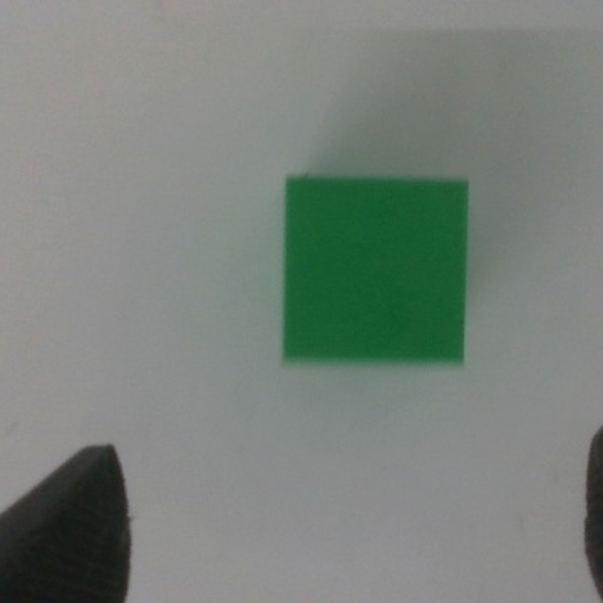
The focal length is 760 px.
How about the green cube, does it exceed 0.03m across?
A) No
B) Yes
B)

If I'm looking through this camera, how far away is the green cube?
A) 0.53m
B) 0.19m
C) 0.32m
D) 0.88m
B)

